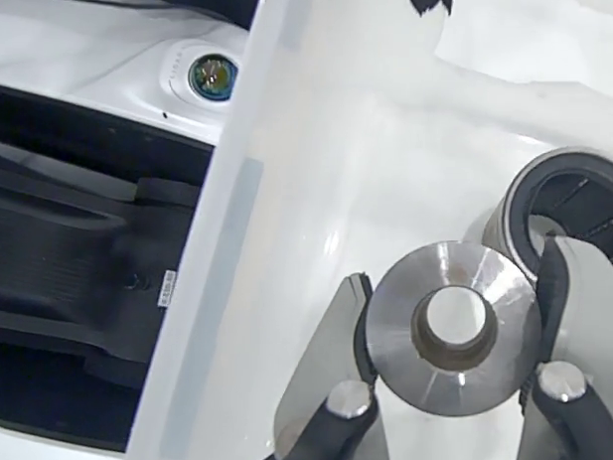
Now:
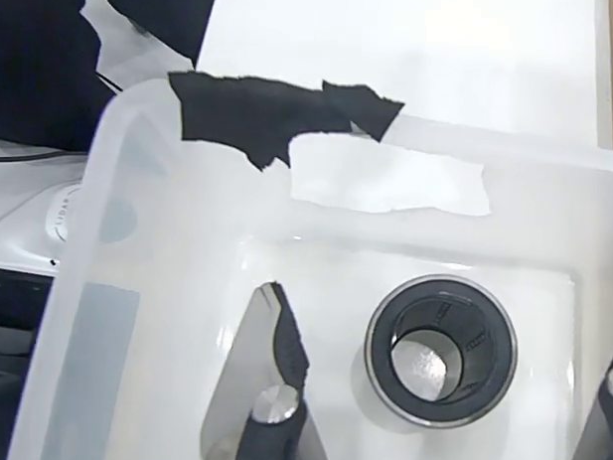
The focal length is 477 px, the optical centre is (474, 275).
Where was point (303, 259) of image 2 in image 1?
[430, 128]
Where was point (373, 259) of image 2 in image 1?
[498, 137]
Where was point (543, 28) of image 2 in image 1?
out of view
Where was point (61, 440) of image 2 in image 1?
[228, 247]
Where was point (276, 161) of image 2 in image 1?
[439, 5]
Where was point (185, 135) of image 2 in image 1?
out of view
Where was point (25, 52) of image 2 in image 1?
out of view
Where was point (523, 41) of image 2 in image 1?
out of view
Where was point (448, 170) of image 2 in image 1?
out of view
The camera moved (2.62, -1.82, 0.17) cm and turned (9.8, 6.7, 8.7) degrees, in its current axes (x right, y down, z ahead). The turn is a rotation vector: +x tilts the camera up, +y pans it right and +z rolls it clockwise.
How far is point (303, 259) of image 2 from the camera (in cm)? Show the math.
Match in image 1: (430, 128)
Lens distortion: small
Without the rotation = (430, 128) rotated by (-9.8, -6.7, -8.7) degrees = (360, 224)
Parallax in x = 360 - 303 = 57 px
Pixels from centre = 360 - 474 = -114 px
Depth = (focal length * move right - pixels from centre * move ahead) / parallax = (477 * 2.62 - (-114) * 0.17) / 57 = (1249.74 - (-19.38)) / 57 = 1269.12 / 57 = 22.3 cm
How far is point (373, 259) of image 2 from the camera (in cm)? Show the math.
Match in image 1: (498, 137)
Lens distortion: small
Without the rotation = (498, 137) rotated by (-9.8, -6.7, -8.7) degrees = (428, 224)
Parallax in x = 428 - 373 = 55 px
Pixels from centre = 428 - 474 = -46 px
Depth = (focal length * move right - pixels from centre * move ahead) / parallax = (477 * 2.62 - (-46) * 0.17) / 55 = (1249.74 - (-7.82)) / 55 = 1257.56 / 55 = 22.9 cm
